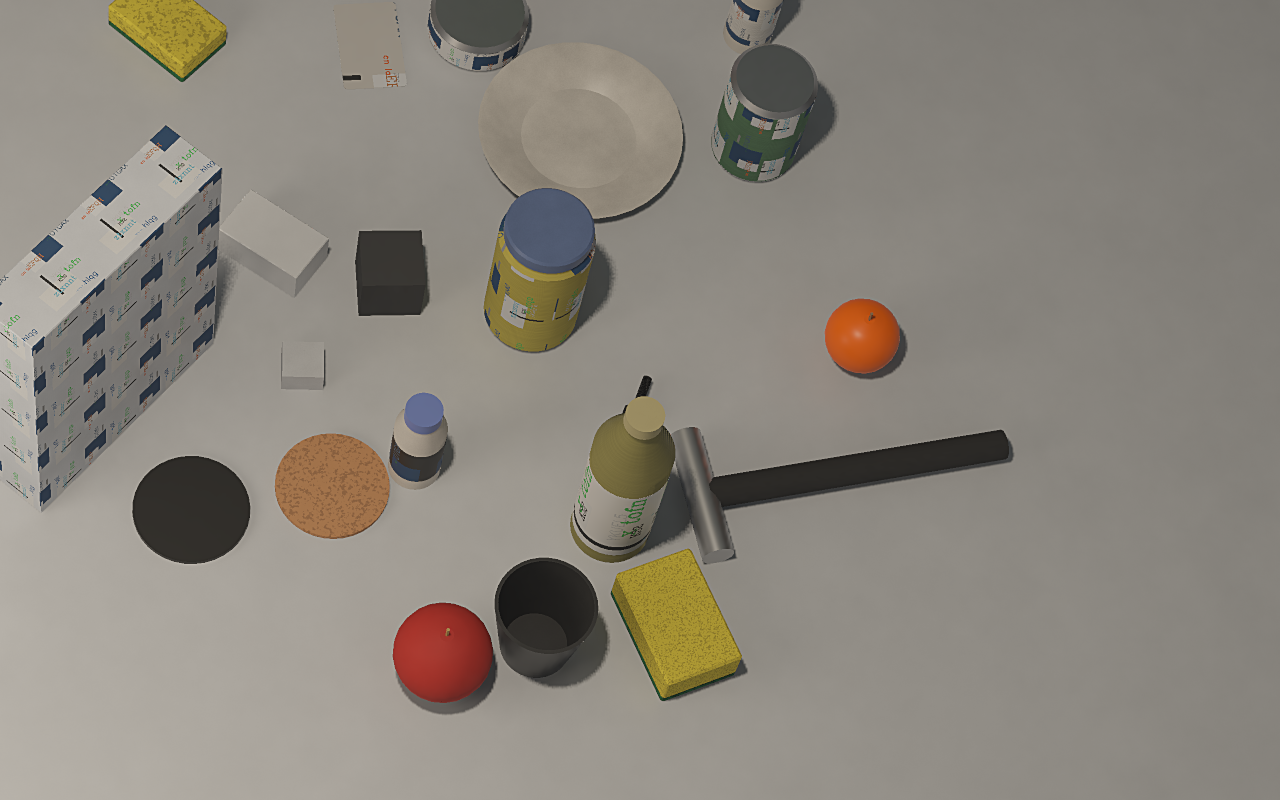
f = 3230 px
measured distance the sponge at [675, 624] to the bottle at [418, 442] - 0.8 feet
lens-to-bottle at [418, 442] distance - 8.3 feet
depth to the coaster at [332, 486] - 8.4 feet
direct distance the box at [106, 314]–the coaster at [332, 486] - 0.9 feet
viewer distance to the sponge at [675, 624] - 8.3 feet
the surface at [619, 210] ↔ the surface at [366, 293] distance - 0.8 feet
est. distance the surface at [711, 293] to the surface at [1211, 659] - 1.7 feet
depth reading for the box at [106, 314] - 7.8 feet
